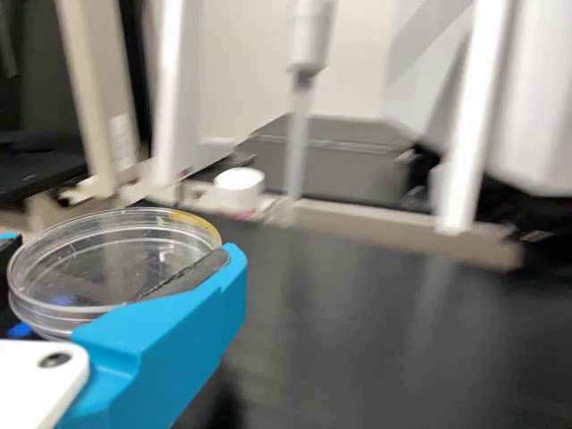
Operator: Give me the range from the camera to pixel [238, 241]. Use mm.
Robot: 301 millimeters
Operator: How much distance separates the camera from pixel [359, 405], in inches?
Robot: 7 inches
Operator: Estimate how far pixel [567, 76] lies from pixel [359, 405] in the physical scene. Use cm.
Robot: 25 centimeters
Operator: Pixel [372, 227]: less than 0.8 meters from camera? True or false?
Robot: True
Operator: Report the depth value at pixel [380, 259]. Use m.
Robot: 0.28 meters
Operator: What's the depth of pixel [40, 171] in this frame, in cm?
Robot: 40 centimeters
